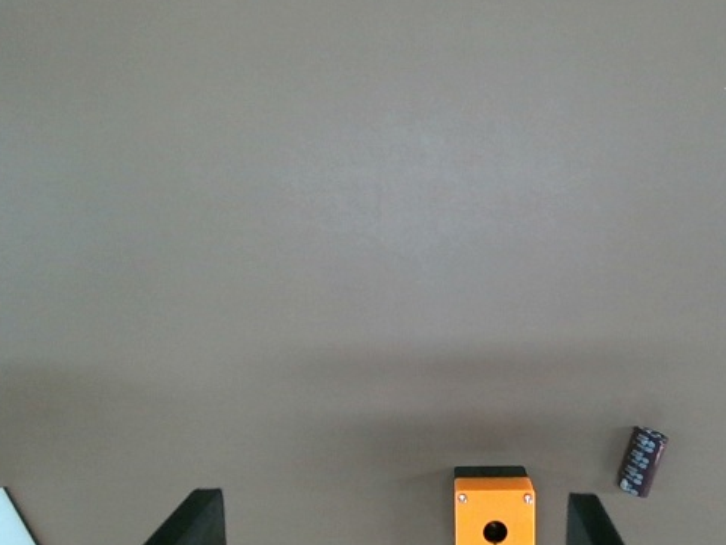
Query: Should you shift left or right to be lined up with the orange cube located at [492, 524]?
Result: right
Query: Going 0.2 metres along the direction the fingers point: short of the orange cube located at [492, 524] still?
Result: yes
